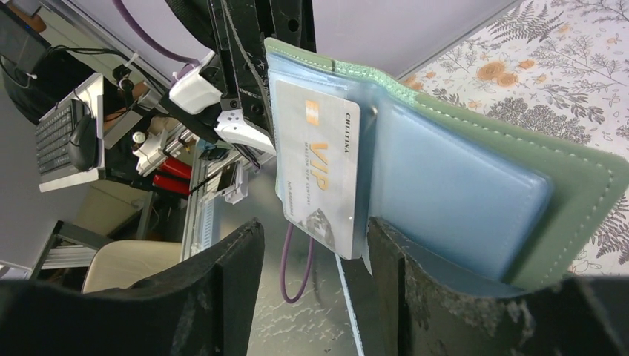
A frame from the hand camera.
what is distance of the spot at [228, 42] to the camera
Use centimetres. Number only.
22.0
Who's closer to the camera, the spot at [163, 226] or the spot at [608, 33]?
spot at [608, 33]
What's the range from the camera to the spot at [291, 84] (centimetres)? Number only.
14.6
